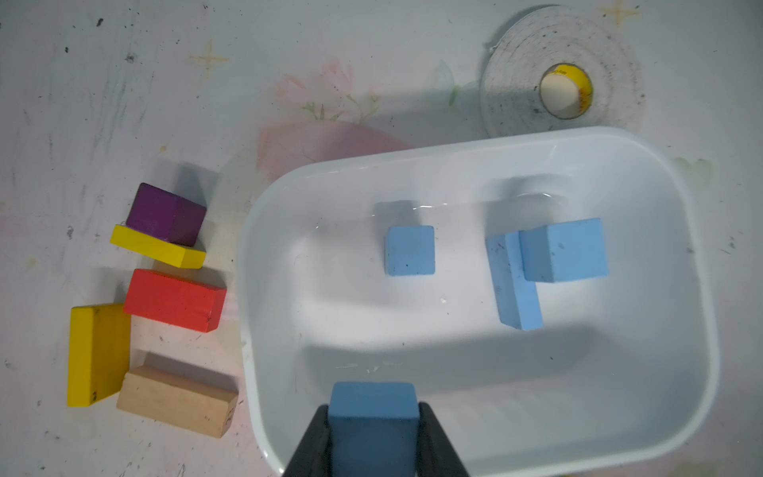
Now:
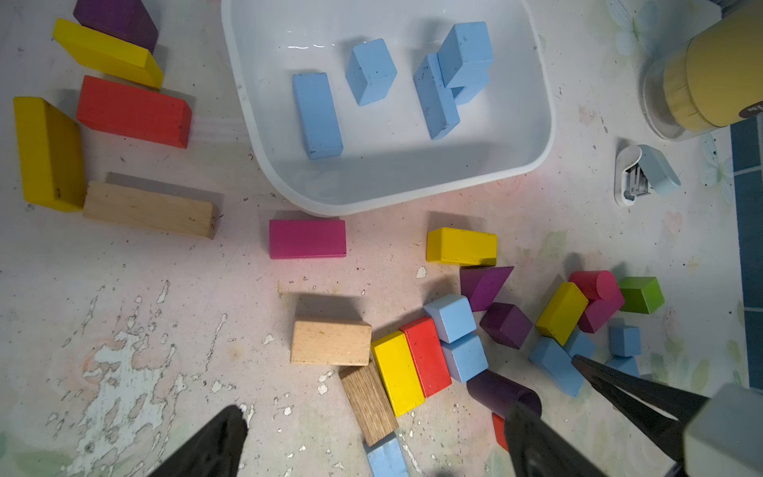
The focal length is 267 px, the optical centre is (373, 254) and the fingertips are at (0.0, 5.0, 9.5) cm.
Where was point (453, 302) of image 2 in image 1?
out of view
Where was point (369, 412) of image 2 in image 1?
out of view
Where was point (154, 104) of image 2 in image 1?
[189, 295]
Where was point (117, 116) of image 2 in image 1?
[156, 309]
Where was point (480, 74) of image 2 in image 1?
[586, 276]
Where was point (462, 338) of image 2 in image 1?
out of view
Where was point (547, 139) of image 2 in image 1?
[700, 400]
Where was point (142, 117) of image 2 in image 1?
[176, 309]
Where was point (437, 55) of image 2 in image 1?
[519, 236]
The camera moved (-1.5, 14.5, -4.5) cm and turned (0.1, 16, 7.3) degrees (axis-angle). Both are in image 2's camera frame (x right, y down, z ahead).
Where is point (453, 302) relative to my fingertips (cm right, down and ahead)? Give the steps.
In image 1: out of view, so can't triangulate
Estimated depth ≈ 23.0 cm
Right of the camera ≈ 7.0 cm
Down from the camera ≈ 3.9 cm
From the fingertips = (right, down, depth) − fingertips = (7.0, 3.9, 23.0) − (0.0, 5.0, 9.5) = (7.0, -1.1, 13.5) cm
Between the fingers? no
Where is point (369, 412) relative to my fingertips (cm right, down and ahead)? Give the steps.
In image 1: out of view, so can't triangulate
Estimated depth ≈ 21.8 cm
Right of the camera ≈ -0.3 cm
Down from the camera ≈ 11.9 cm
From the fingertips = (right, down, depth) − fingertips = (-0.3, 11.9, 21.8) − (0.0, 5.0, 9.5) = (-0.3, 6.9, 12.3) cm
Between the fingers? no
